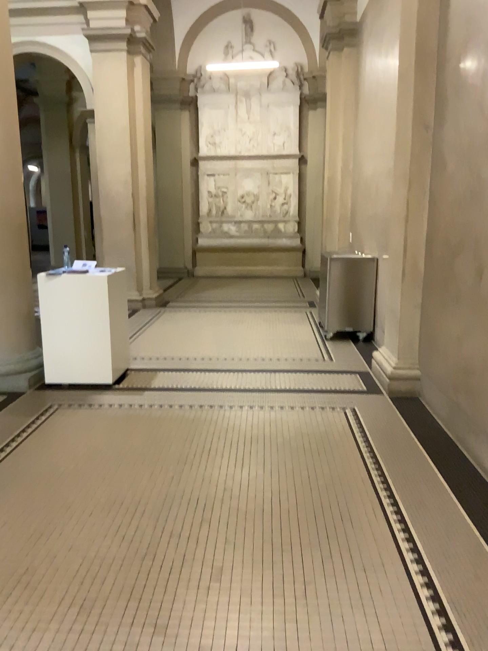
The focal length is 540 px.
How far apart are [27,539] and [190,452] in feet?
3.81

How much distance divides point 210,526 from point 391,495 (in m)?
0.99

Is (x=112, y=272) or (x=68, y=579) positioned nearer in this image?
(x=68, y=579)

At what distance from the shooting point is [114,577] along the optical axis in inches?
89.1

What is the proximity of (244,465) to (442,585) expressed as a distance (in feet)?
4.45

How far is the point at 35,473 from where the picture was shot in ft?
10.4

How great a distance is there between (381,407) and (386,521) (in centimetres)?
173

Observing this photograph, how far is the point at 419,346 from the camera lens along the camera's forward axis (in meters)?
4.52

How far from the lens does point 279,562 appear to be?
7.76ft

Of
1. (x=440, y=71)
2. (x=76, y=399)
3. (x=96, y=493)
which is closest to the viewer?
(x=96, y=493)

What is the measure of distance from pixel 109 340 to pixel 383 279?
8.08 ft

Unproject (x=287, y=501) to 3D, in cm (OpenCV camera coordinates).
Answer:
(23, 96, 287)

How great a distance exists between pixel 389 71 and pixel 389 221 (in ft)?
4.69

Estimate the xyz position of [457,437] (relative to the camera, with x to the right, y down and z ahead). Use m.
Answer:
(1.42, 0.79, 3.61)

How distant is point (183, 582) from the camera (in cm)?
224

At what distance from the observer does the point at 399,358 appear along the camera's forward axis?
15.3 feet

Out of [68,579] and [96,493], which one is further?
[96,493]

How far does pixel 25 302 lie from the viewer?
16.0ft

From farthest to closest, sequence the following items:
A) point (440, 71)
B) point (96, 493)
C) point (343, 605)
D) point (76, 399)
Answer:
point (76, 399), point (440, 71), point (96, 493), point (343, 605)

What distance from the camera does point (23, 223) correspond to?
15.7 feet

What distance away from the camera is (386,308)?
4770mm

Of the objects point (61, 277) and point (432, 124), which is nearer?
point (432, 124)

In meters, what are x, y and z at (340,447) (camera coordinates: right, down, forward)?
(0.64, 0.84, 3.55)
